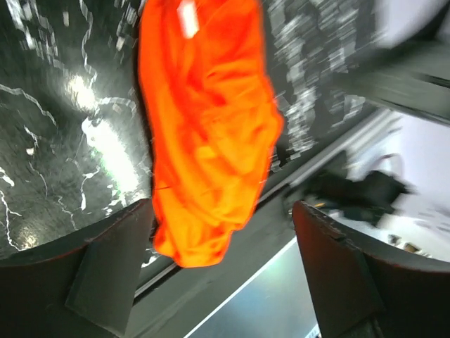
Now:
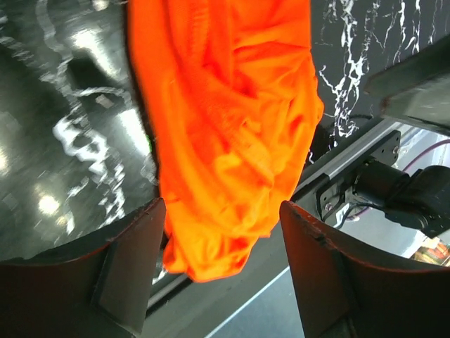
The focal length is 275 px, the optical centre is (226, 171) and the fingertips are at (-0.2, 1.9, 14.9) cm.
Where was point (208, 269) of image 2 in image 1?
[192, 255]
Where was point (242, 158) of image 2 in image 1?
[217, 150]
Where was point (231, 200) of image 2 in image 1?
[210, 185]
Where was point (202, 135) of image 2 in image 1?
[187, 132]
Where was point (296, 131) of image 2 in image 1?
[259, 136]
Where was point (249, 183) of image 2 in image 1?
[223, 171]
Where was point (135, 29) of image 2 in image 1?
[141, 59]
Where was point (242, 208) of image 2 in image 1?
[218, 192]
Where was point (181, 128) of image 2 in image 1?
[171, 127]
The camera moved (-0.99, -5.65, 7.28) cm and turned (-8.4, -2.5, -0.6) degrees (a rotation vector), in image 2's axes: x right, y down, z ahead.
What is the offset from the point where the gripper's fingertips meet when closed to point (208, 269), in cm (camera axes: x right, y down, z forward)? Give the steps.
Same point in image 1: (192, 255)
Lens distortion: small
Corrected for the turn = (192, 255) rotated by (8.4, 2.5, 0.6) degrees = (204, 212)
Parallax in y = 212 − 269 = -57 px
Pixels from centre = 212 − 171 = 41 px
Depth = (focal length × move down − pixels from centre × move ahead) / parallax = (275 × (-5.65) − 41 × 7.28) / (-57) = (-1553.75 − 298.48) / (-57) = -1852.23 / (-57) = 32.5 cm
Right of the camera = (x − centre x) × depth / focal length = (208 − 226) × 32.5 / 275 = -2.1 cm
Down from the camera = (y − centre y) × depth / focal length = (269 − 171) × 32.5 / 275 = 11.6 cm
Offset = (right, down, depth) − fingertips = (-2.1, 11.6, 32.5) − (-0.2, 1.9, 14.9) = (-1.9, 9.7, 17.6) cm
Between the fingers? no
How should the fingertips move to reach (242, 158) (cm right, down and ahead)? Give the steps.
Same point in image 1: (217, 150)
Lens distortion: small
Corrected for the turn = (217, 150) rotated by (8.4, 2.5, 0.6) degrees = (229, 109)
Parallax in y = 109 − 158 = -49 px
Pixels from centre = 109 − 171 = -62 px
Depth = (focal length × move down − pixels from centre × move ahead) / parallax = (275 × (-5.65) − (-62) × 7.28) / (-49) = (-1553.75 − (-451.36)) / (-49) = -1102.39 / (-49) = 22.5 cm
Right of the camera = (x − centre x) × depth / focal length = (242 − 226) × 22.5 / 275 = 1.3 cm
Down from the camera = (y − centre y) × depth / focal length = (158 − 171) × 22.5 / 275 = -1.1 cm
Offset = (right, down, depth) − fingertips = (1.3, -1.1, 22.5) − (-0.2, 1.9, 14.9) = (1.5, -3.0, 7.6) cm
Between the fingers? no
